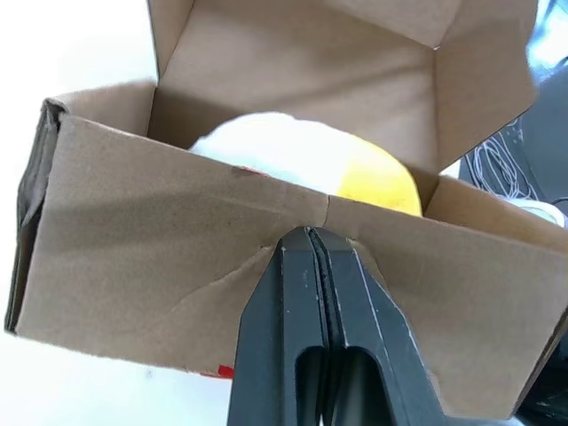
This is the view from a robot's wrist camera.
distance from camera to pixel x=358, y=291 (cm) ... 6.8
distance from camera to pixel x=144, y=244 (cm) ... 9.3
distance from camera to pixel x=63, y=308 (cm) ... 9.6
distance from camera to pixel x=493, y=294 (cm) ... 10.5
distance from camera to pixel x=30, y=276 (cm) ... 9.0
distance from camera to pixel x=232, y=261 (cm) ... 9.7
